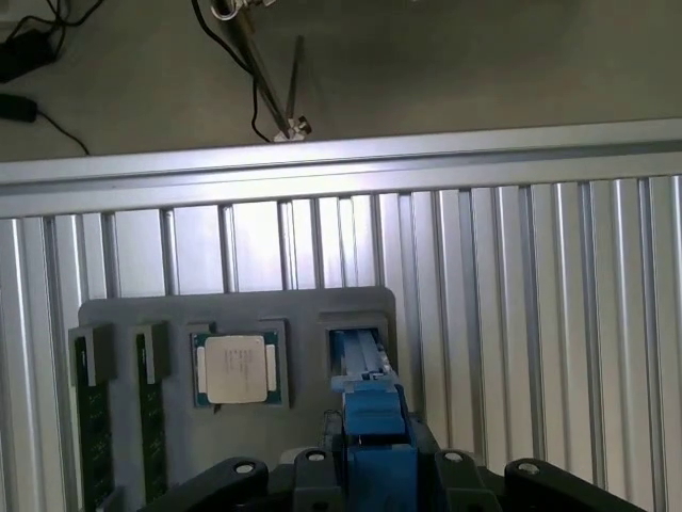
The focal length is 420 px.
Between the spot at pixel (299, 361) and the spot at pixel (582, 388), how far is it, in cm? ~18.9 centimeters
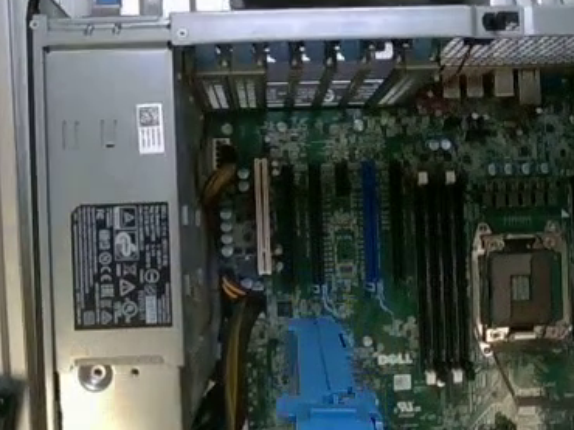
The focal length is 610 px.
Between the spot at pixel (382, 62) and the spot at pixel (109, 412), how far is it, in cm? ~24.5 centimeters
